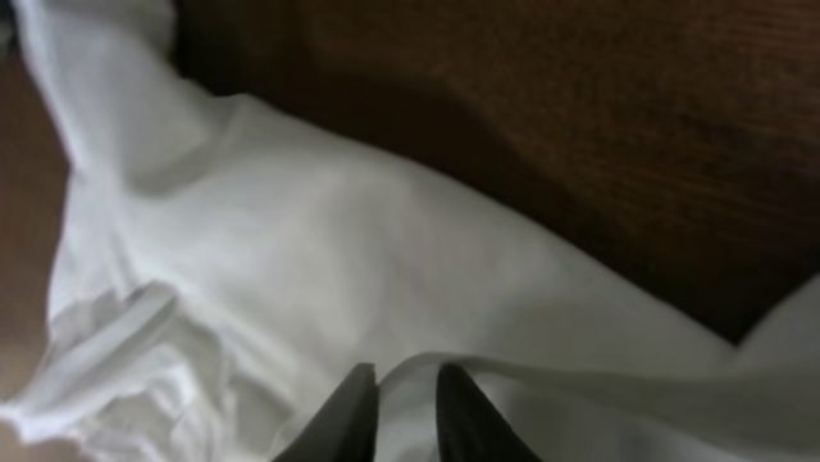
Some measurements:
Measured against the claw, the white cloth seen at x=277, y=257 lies left.
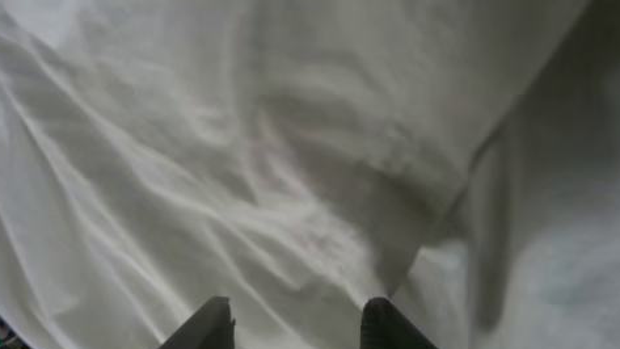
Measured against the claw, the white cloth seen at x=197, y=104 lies left.
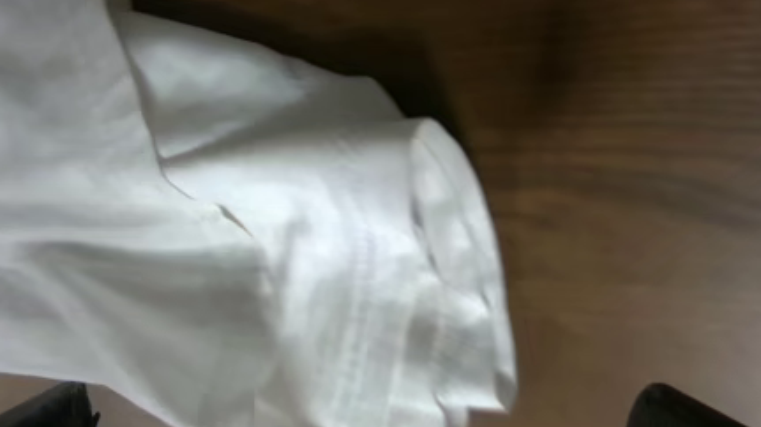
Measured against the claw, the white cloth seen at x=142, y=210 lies left.
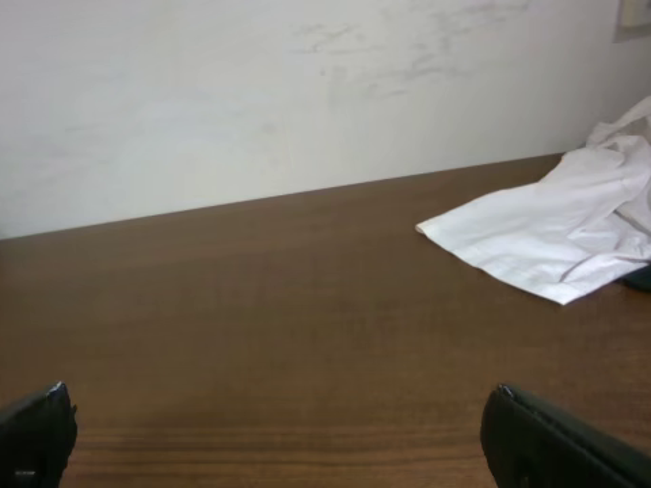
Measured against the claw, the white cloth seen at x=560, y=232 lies right.
